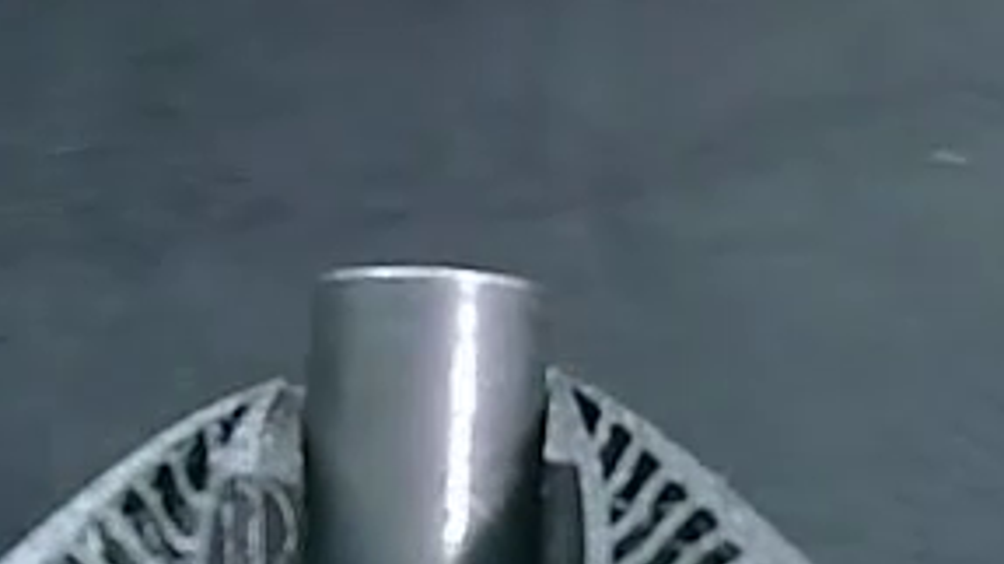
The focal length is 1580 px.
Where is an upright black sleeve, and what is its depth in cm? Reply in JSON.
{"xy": [421, 558], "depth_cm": 12.2}
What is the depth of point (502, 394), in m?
0.13
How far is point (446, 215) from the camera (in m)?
0.29
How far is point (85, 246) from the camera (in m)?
0.28
